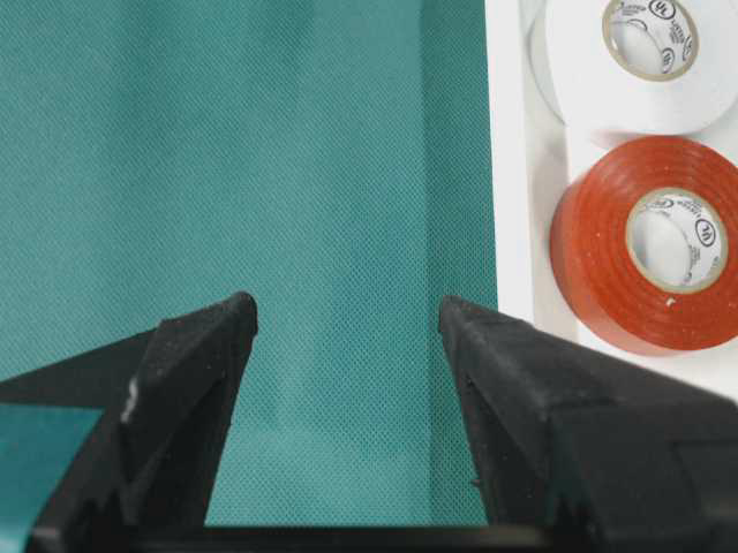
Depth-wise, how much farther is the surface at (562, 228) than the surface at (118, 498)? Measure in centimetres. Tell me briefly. Just about 16.8 cm.
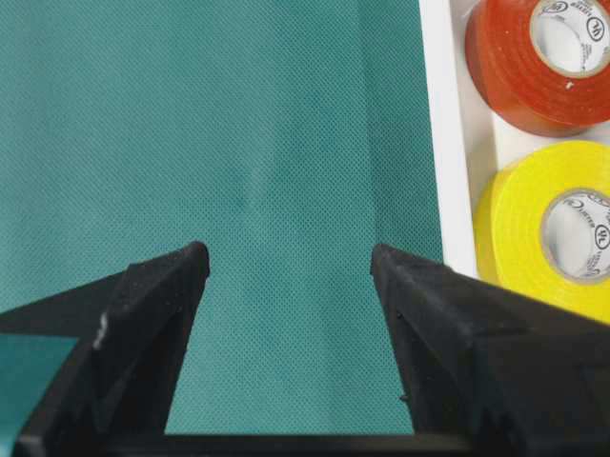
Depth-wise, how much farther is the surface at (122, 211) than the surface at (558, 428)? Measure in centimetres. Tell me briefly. Just about 15.3 cm.
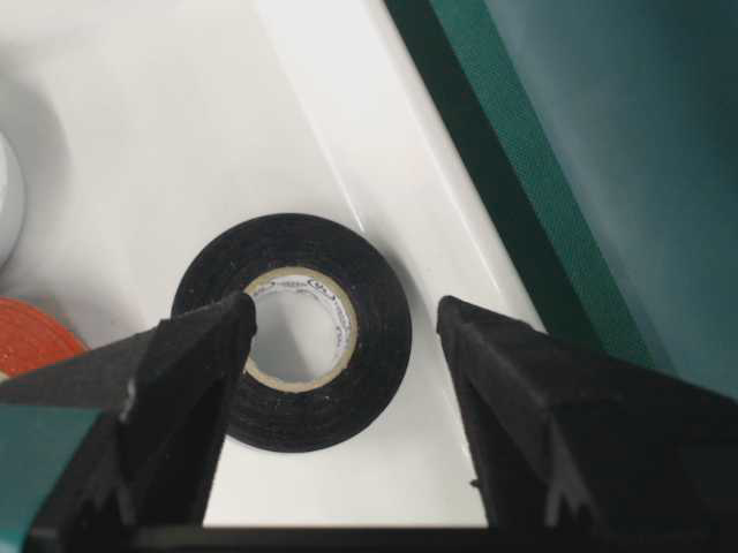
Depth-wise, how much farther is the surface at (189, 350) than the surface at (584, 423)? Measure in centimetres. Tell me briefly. Just about 2.6 cm.
